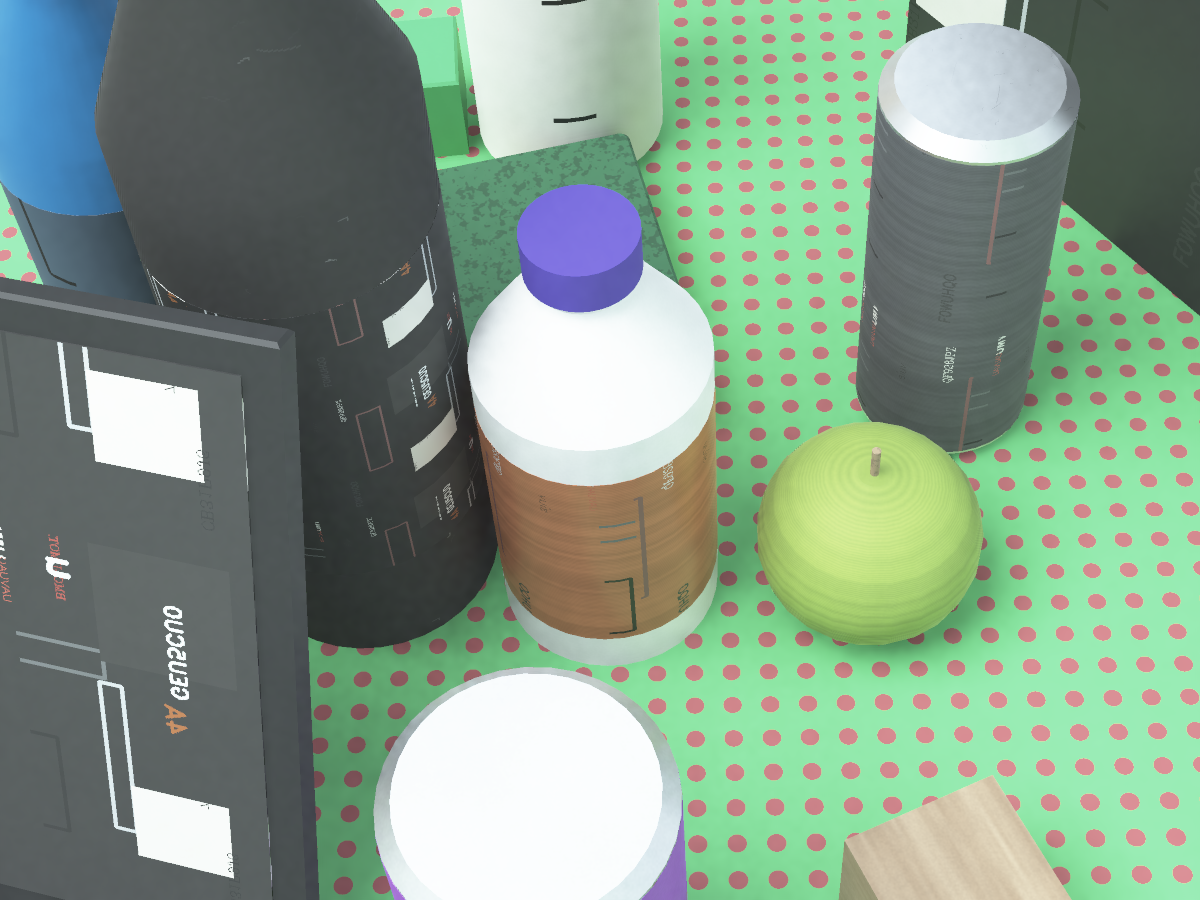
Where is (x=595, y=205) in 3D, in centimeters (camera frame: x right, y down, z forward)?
(-0.1, -5.9, 48.0)

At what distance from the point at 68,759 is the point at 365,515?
100 mm

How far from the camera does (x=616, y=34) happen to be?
0.64 meters

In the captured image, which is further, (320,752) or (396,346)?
(320,752)

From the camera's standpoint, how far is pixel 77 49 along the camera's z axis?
0.51 m

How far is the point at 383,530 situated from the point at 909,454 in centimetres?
14.6

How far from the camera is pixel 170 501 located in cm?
43.9

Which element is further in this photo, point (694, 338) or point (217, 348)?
point (694, 338)

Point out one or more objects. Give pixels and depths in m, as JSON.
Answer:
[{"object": "bottle", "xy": [598, 435], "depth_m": 0.492}]

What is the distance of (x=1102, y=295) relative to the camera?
651 millimetres

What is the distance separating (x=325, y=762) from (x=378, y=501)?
8.5cm

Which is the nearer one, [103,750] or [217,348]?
[217,348]

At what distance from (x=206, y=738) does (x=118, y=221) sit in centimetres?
14.9

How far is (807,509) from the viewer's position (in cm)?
54.2

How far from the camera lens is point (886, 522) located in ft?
1.75

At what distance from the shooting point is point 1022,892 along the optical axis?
48.4cm

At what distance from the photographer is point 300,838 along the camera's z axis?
0.48 metres

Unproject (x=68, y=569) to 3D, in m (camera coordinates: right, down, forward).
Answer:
(-0.123, 0.028, 0.459)
